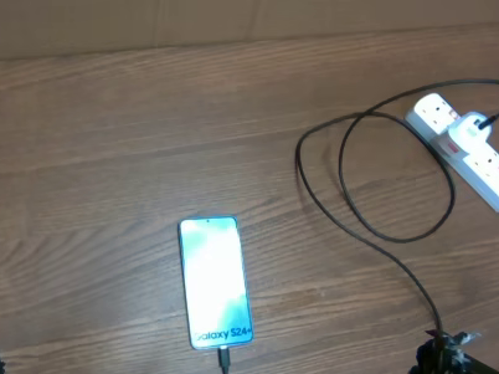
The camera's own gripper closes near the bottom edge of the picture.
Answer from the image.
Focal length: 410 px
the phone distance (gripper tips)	40.5 centimeters
